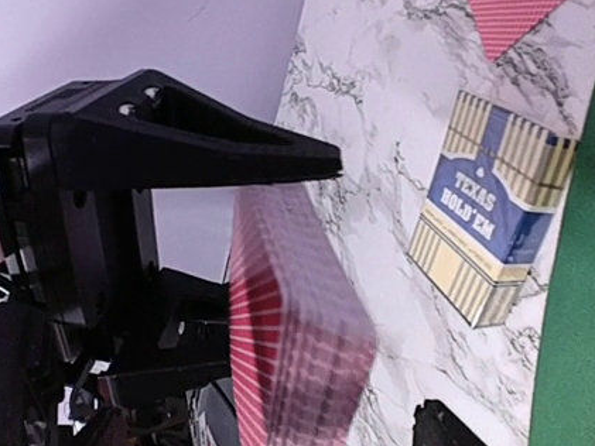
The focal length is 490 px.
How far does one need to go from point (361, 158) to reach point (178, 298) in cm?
20.4

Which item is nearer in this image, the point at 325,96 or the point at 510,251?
the point at 510,251

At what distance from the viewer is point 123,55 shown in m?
0.490

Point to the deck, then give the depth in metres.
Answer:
(300, 359), 0.082 metres

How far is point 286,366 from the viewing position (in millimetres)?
83

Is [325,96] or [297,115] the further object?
[297,115]

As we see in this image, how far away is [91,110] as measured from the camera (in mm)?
118

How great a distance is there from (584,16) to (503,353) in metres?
0.151

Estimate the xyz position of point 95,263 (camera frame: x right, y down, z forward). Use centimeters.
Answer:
(-6.3, 1.3, 14.3)

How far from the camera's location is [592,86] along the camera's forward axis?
16.5 centimetres

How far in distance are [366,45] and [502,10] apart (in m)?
0.145

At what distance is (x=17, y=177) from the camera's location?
123mm

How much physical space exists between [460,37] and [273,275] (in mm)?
212

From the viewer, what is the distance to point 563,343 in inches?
6.80

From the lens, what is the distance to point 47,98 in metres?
0.137

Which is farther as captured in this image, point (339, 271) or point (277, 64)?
point (277, 64)

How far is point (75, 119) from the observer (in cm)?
11.2

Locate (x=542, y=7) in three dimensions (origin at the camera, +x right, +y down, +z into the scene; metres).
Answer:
(0.113, -0.095, 0.187)
